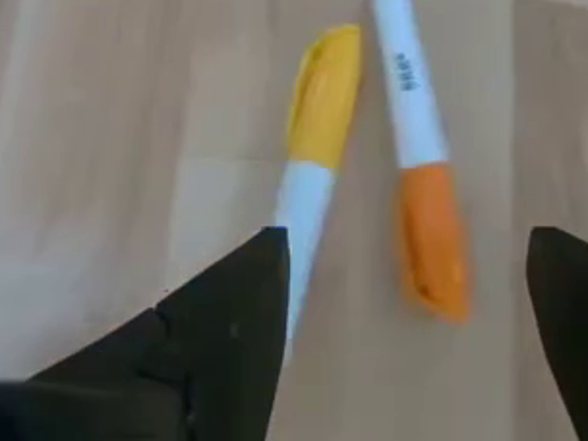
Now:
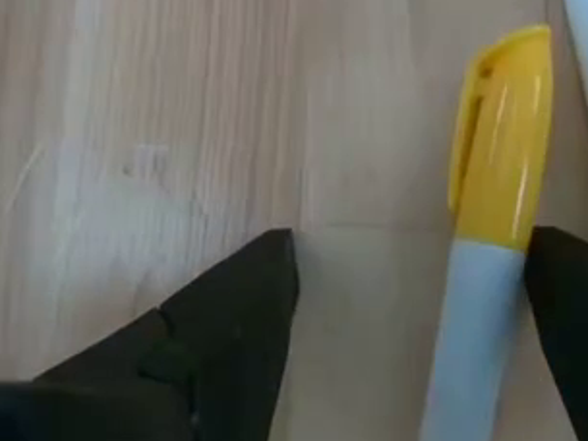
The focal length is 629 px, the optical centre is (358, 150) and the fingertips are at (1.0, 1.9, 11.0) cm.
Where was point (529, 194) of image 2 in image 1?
[339, 136]
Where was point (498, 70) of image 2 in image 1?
[324, 54]
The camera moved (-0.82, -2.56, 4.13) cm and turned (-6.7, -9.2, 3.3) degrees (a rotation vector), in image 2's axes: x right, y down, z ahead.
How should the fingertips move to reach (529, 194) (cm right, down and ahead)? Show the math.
Same point in image 1: (339, 136)
Lens distortion: small
Without the rotation = (339, 136) rotated by (6.7, 9.2, -3.3) degrees = (438, 60)
Parallax in y = 60 - 194 = -134 px
Pixels from centre = 60 - 150 = -90 px
Depth = (focal length * move down - pixels from centre * move ahead) / parallax = (629 * (-2.56) - (-90) * 4.13) / (-134) = (-1610.24 - (-371.7)) / (-134) = -1238.54 / (-134) = 9.2 cm
Right of the camera = (x - centre x) * depth / focal length = (529 - 358) * 9.2 / 629 = 2.5 cm
Down from the camera = (y - centre y) * depth / focal length = (194 - 150) * 9.2 / 629 = 0.6 cm
Offset = (right, down, depth) - fingertips = (2.5, 0.6, 9.2) - (1.0, 1.9, 11.0) = (1.5, -1.3, -1.8) cm
Would closing now pinch that exact spot? maybe
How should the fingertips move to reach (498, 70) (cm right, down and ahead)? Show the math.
Same point in image 1: (324, 54)
Lens distortion: small
Without the rotation = (324, 54) rotated by (6.7, 9.2, -3.3) degrees = (418, -24)
Parallax in y = -24 - 70 = -94 px
Pixels from centre = -24 - 150 = -174 px
Depth = (focal length * move down - pixels from centre * move ahead) / parallax = (629 * (-2.56) - (-174) * 4.13) / (-94) = (-1610.24 - (-718.62)) / (-94) = -891.62 / (-94) = 9.5 cm
Right of the camera = (x - centre x) * depth / focal length = (498 - 358) * 9.5 / 629 = 2.1 cm
Down from the camera = (y - centre y) * depth / focal length = (70 - 150) * 9.5 / 629 = -1.2 cm
Offset = (right, down, depth) - fingertips = (2.1, -1.2, 9.5) - (1.0, 1.9, 11.0) = (1.1, -3.1, -1.5) cm
Would closing now pinch that exact spot? no
